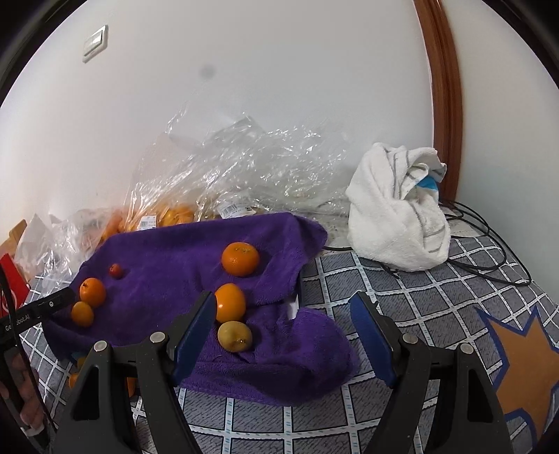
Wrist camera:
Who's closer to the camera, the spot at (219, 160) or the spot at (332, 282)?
the spot at (332, 282)
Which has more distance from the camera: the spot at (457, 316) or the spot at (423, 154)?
the spot at (423, 154)
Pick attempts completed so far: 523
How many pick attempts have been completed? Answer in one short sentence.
So far, 523 pick attempts have been completed.
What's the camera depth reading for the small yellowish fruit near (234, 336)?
15 centimetres
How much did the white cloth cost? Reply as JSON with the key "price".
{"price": "can't tell from the photo"}
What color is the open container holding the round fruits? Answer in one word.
Purple
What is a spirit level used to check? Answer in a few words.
Whether a surface is level
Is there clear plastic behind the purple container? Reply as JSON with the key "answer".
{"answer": "yes"}
